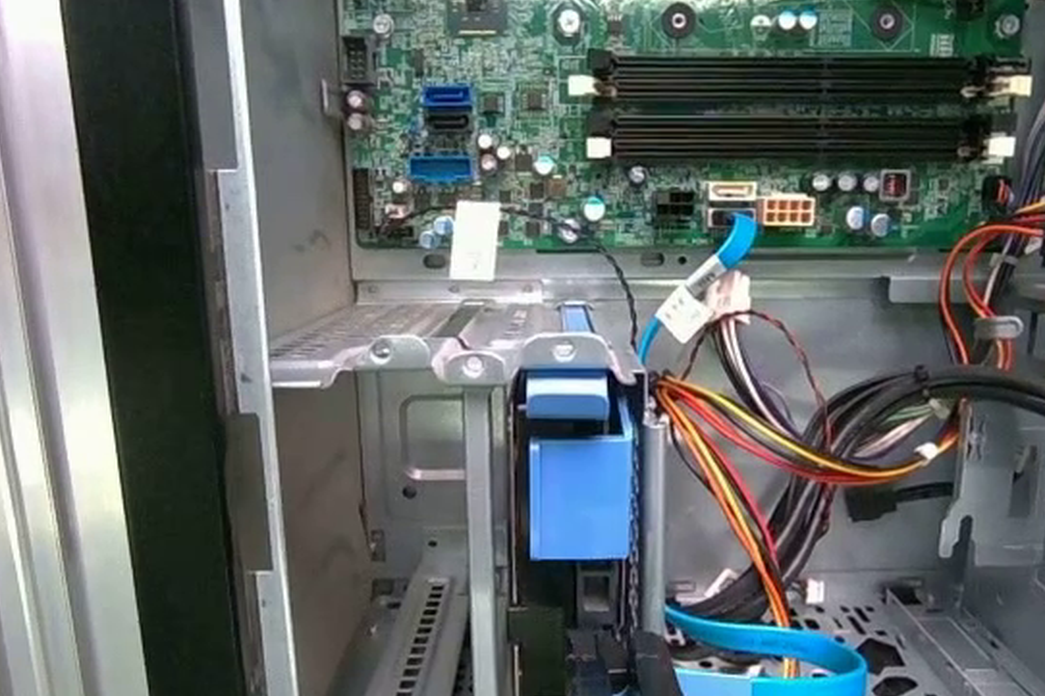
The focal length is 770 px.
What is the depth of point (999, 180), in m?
0.275
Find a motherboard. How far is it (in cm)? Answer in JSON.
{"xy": [635, 72], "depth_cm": 26.9}
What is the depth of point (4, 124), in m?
0.293
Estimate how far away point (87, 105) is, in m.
0.125
